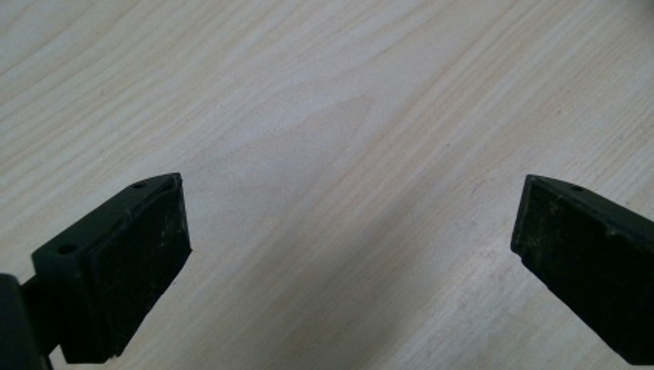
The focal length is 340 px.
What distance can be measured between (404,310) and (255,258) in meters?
0.062

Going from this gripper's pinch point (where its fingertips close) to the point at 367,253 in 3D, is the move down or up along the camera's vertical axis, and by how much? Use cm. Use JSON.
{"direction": "down", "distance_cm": 2.6}

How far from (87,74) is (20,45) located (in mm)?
34

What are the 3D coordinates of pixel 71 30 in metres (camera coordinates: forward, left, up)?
(0.153, 0.118, 0.072)

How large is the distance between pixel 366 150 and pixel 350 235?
37mm

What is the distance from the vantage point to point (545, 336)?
0.425ft

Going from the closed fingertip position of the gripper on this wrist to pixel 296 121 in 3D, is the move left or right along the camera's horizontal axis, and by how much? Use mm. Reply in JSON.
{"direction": "left", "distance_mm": 23}

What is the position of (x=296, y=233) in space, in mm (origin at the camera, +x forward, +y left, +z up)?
(136, 12, -20)

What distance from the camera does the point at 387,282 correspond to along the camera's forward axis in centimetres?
13.3

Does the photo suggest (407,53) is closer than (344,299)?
No

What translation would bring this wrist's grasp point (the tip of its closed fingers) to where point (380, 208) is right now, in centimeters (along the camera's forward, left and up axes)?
(2.7, -1.2, -0.8)

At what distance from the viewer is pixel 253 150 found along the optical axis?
0.143 meters

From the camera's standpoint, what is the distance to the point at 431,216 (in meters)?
0.138

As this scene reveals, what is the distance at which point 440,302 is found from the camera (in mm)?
131

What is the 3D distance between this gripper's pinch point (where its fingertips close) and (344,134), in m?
0.041

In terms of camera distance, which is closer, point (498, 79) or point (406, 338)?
point (406, 338)

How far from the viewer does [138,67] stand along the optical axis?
0.492 ft

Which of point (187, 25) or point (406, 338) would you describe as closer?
point (406, 338)

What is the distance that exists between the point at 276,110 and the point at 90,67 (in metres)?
0.087

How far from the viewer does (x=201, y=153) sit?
5.60 inches

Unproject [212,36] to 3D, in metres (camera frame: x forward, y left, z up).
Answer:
(0.154, 0.053, 0.069)

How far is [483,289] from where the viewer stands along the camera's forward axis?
0.133 m

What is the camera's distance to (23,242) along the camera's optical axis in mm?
133

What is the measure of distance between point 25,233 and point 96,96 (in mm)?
63

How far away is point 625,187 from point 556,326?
68mm
